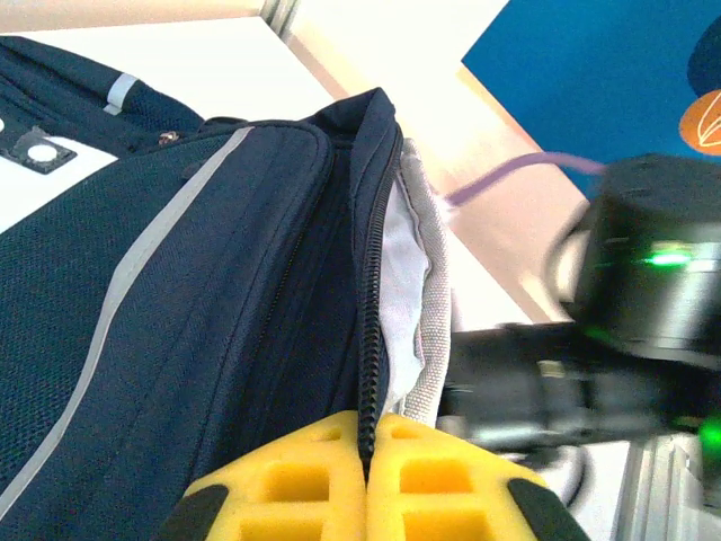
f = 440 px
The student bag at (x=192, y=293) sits six inches from the camera.
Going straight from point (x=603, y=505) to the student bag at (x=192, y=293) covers nineteen inches.
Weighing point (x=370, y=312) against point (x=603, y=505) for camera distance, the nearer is point (x=370, y=312).
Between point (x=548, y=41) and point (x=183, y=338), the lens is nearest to point (x=183, y=338).
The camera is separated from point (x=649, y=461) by twenty-one inches.
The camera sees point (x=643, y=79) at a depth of seventeen inches.
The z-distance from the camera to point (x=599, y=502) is eighteen inches.
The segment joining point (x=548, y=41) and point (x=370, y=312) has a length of nineteen inches.
